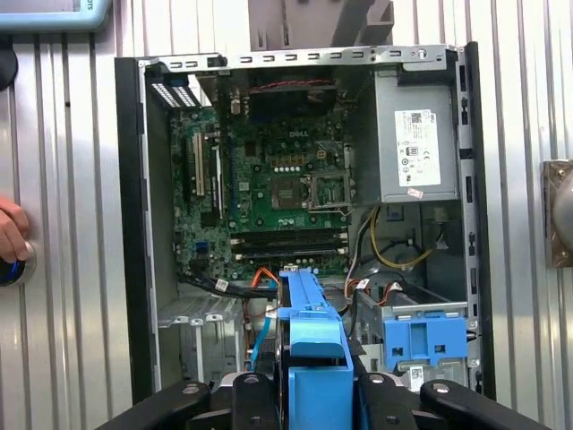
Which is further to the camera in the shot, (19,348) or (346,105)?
(19,348)

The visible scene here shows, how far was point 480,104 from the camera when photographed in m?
0.350

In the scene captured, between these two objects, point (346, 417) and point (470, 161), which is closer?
point (346, 417)

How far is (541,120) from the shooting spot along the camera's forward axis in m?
0.528

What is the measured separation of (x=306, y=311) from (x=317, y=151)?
0.381m

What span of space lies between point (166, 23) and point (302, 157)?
0.934 ft

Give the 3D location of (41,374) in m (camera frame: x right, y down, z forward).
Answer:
(-0.355, 0.226, 0.514)

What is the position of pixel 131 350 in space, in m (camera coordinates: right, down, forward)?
(-0.148, 0.127, 0.342)

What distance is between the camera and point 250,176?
0.502m

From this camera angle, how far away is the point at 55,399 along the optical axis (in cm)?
51.5

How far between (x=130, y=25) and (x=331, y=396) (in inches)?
23.02

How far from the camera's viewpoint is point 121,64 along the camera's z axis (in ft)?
1.123

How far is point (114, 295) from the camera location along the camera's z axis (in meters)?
0.516

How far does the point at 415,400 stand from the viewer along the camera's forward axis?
0.111 m

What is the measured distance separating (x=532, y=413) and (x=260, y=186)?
0.528 metres

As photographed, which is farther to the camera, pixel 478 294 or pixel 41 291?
pixel 41 291

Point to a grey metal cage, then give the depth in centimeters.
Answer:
(407, 309), 35.3 centimeters

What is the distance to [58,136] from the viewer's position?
518 millimetres
